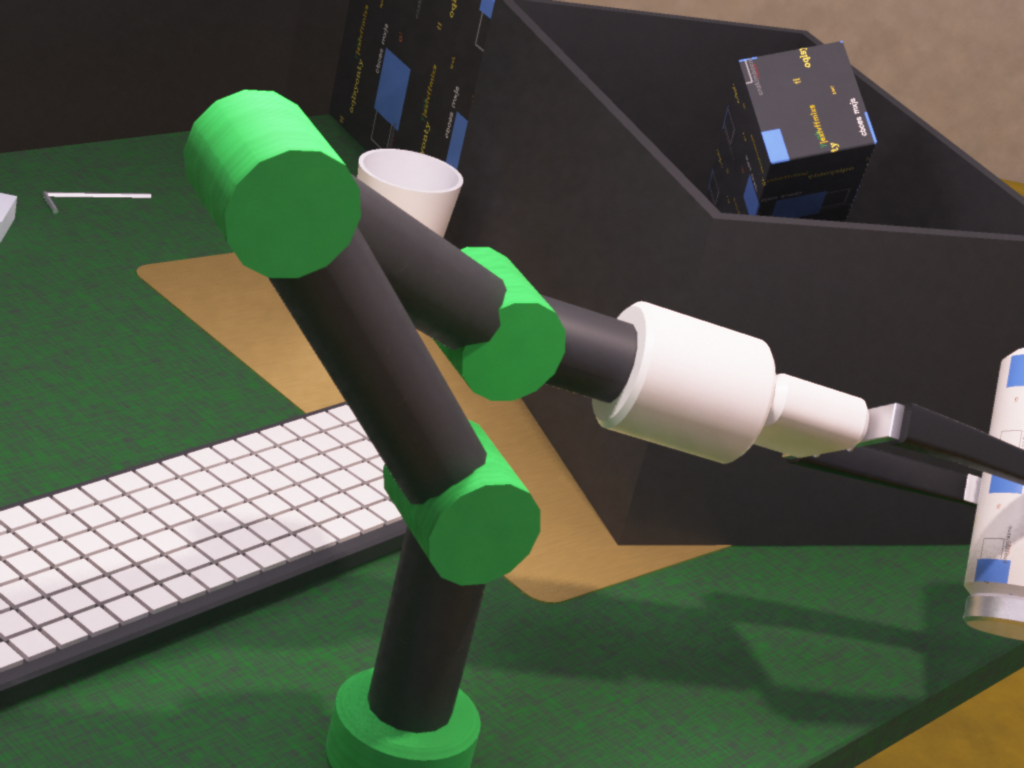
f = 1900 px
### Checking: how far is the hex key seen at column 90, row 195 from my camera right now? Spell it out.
One hundred forty-four centimetres

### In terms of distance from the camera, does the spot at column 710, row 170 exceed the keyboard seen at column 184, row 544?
Yep

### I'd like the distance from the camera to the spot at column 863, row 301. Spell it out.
One hundred thirteen centimetres

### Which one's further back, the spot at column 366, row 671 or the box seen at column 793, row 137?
The box seen at column 793, row 137

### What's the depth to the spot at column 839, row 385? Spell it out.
One hundred fifteen centimetres

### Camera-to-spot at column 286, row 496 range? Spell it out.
One hundred nine centimetres

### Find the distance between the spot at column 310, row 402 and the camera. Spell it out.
One hundred twenty-three centimetres

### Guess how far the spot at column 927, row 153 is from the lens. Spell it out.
One hundred thirty centimetres

